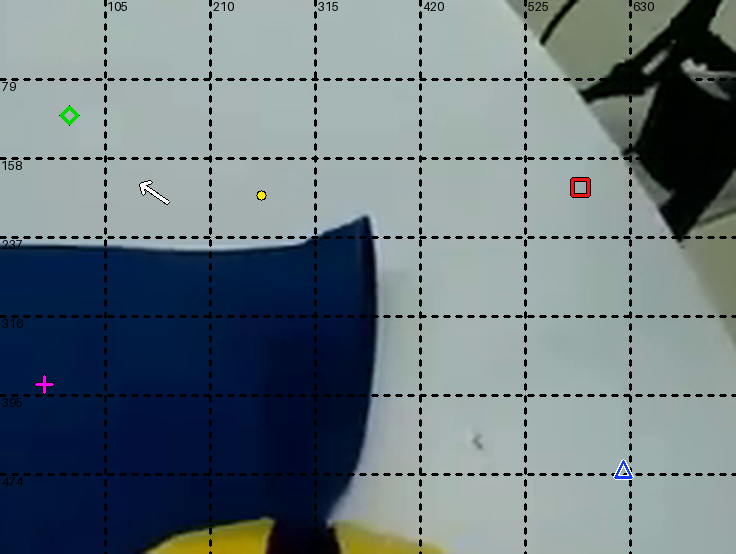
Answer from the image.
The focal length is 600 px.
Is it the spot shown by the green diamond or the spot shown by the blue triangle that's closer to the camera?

The spot shown by the blue triangle

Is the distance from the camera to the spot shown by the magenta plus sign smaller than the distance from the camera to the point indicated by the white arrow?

Yep

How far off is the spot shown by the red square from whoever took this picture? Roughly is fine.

175 millimeters

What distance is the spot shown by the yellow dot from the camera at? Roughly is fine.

162 millimeters

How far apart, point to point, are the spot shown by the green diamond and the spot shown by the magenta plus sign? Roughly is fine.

101 millimeters

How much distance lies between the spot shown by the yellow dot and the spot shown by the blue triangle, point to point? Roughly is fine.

118 millimeters

